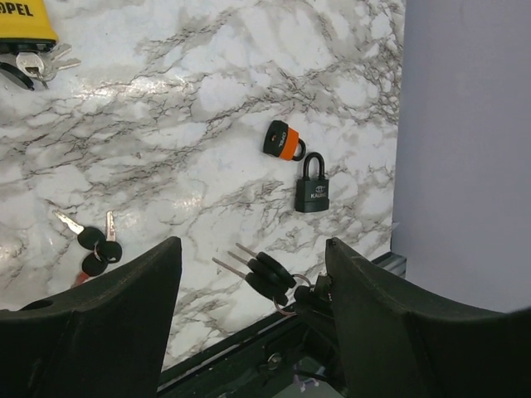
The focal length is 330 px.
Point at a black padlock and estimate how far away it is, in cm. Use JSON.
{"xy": [312, 199], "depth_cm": 48.2}
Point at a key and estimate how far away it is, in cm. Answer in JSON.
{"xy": [89, 235], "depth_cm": 32.0}
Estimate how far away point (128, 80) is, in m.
0.32
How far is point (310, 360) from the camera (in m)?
0.57
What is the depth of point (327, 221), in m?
0.55
